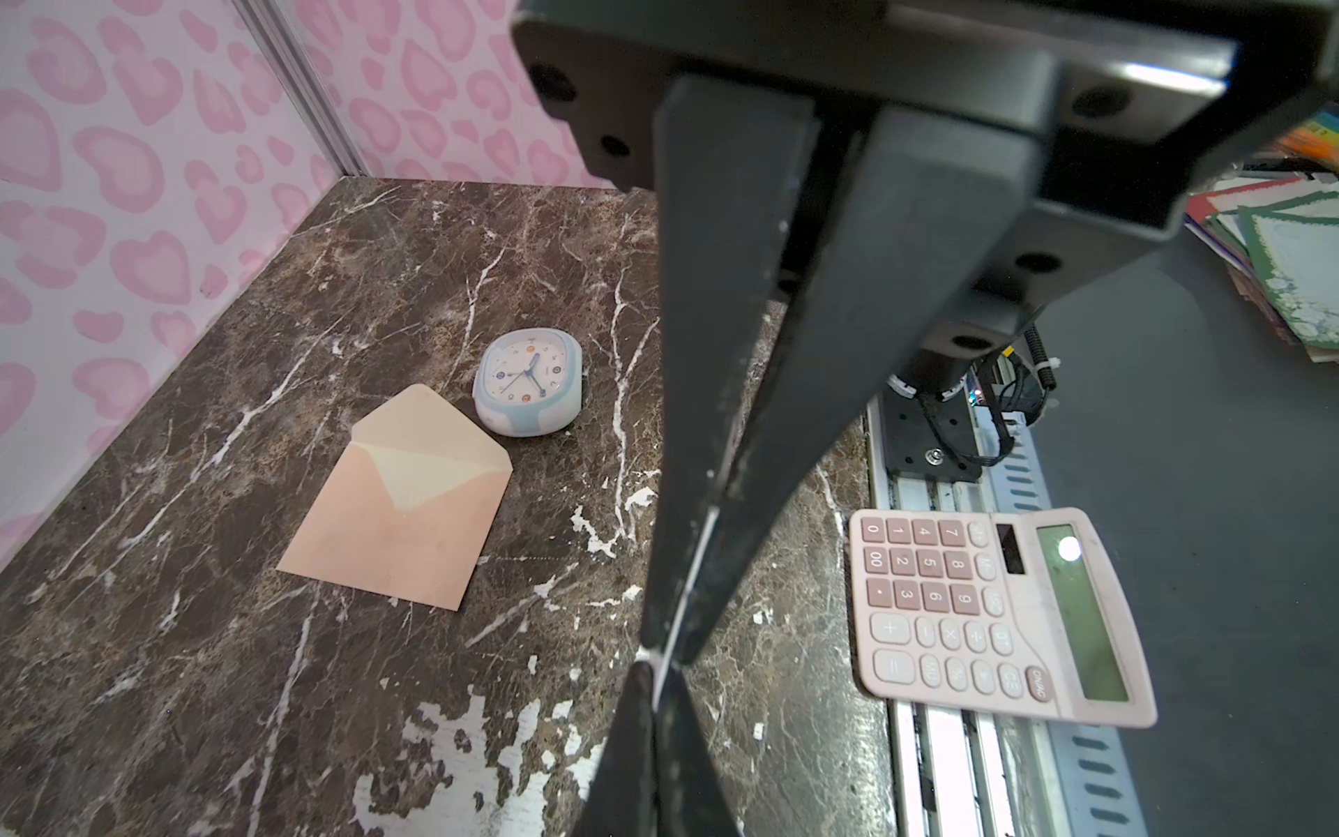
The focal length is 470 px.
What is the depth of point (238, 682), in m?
0.332
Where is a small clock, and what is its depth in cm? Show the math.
Position in the image: (527, 379)
Edge pixels: (527, 328), (527, 436)
Apparent size = 436 - 328 = 108 px
Physical size ≈ 9.9 cm
Depth = focal length × physical size / apparent size = 470 × 9.9 / 108 = 43.1 cm
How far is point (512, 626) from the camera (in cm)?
34.1
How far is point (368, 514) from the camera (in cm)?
39.3
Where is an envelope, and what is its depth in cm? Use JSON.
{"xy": [392, 530], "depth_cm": 38.5}
